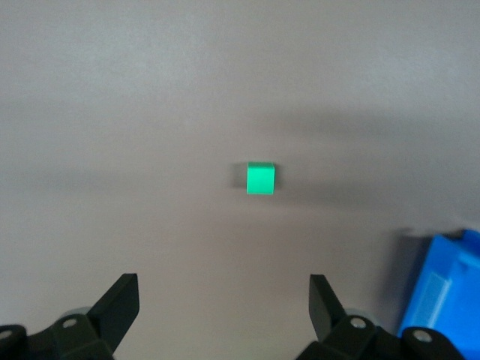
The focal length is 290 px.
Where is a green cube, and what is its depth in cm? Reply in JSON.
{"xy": [260, 172], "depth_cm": 37.2}
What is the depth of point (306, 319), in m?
0.471
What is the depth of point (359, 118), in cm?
37.8
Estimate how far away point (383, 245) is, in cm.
42.9
